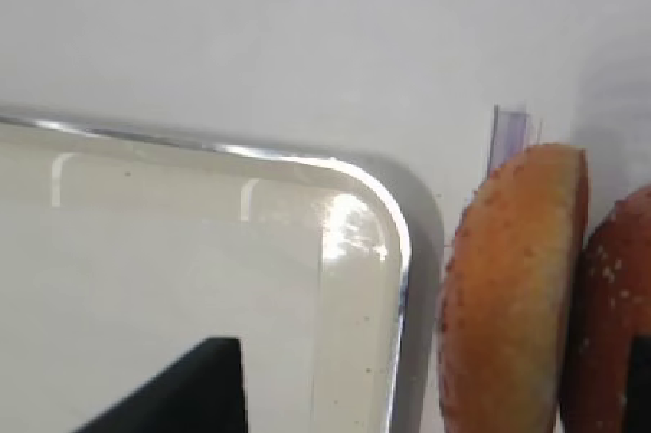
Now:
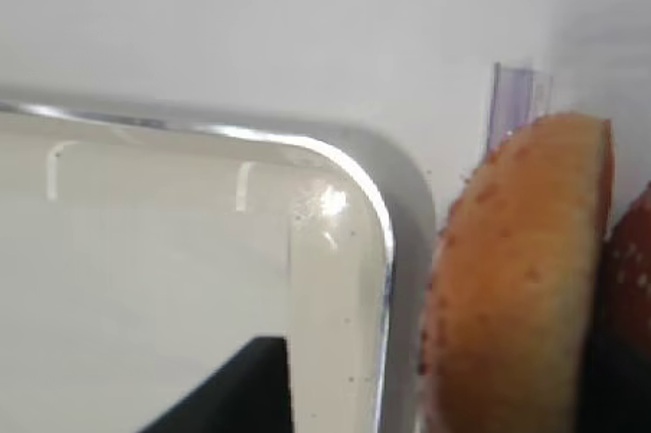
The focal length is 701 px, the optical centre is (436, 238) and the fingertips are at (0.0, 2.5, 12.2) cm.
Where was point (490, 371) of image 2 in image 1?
[497, 322]
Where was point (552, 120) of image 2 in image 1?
[540, 148]
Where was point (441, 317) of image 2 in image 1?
[459, 286]
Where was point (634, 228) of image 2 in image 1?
[602, 235]
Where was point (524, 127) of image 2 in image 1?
[520, 153]
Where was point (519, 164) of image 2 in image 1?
[516, 177]
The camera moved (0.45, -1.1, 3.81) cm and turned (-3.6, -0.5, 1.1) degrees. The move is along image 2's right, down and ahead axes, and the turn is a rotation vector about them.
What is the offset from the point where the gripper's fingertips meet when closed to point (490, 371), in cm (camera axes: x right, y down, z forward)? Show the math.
In image 1: (497, 322)
Lens distortion: small
Corrected for the turn = (497, 322) rotated by (3.6, 0.5, -1.1) degrees = (504, 276)
Parallax in y = 276 - 371 = -95 px
Pixels from centre = 276 - 238 = 38 px
Depth = (focal length * move down - pixels from centre * move ahead) / parallax = (701 * (-1.1) - 38 * 3.81) / (-95) = (-771.1 - 144.78) / (-95) = -915.88 / (-95) = 9.6 cm
Right of the camera = (x - centre x) * depth / focal length = (490 - 436) * 9.6 / 701 = 0.7 cm
Down from the camera = (y - centre y) * depth / focal length = (371 - 238) * 9.6 / 701 = 1.8 cm
From the fingertips = (right, down, depth) - fingertips = (0.7, 1.8, 9.6) - (0.0, 2.5, 12.2) = (0.7, -0.7, -2.6) cm
Between the fingers? maybe
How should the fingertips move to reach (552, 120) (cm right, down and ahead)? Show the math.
In image 1: (540, 148)
Lens distortion: small
Corrected for the turn = (540, 148) rotated by (3.6, 0.5, -1.1) degrees = (545, 101)
Parallax in y = 101 - 120 = -19 px
Pixels from centre = 101 - 238 = -137 px
Depth = (focal length * move down - pixels from centre * move ahead) / parallax = (701 * (-1.1) - (-137) * 3.81) / (-19) = (-771.1 - (-521.97)) / (-19) = -249.13 / (-19) = 13.1 cm
Right of the camera = (x - centre x) * depth / focal length = (552 - 436) * 13.1 / 701 = 2.2 cm
Down from the camera = (y - centre y) * depth / focal length = (120 - 238) * 13.1 / 701 = -2.2 cm
From the fingertips = (right, down, depth) - fingertips = (2.2, -2.2, 13.1) - (0.0, 2.5, 12.2) = (2.2, -4.7, 0.9) cm
Between the fingers? no
